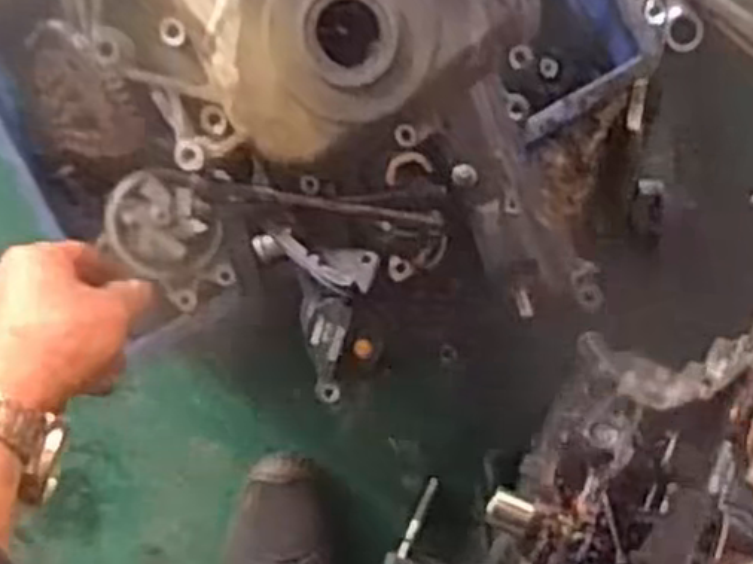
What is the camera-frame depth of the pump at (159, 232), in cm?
71.5
